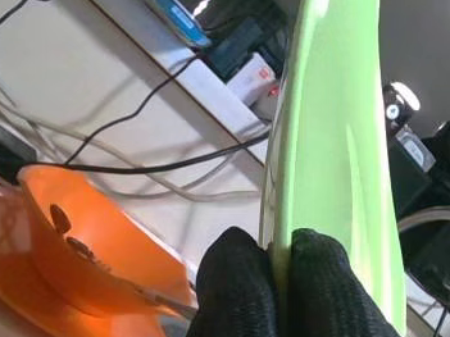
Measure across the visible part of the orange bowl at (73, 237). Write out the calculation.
Actual size ≈ 13.1 cm
Endpoints: (22, 191), (155, 310)
Apparent size = √((155 − 22)² + (310 − 191)²) = 178 px
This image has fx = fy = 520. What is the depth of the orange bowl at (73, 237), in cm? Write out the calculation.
Depth = focal length × actual size / apparent size = 520 × 13.1 / 178 = 38.3 cm
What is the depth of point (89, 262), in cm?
36.6
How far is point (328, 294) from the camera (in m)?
0.073
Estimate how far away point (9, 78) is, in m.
0.560
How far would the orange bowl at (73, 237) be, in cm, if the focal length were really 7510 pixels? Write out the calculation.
Depth = focal length × actual size / apparent size = 7510 × 13.1 / 178 = 552.7 cm
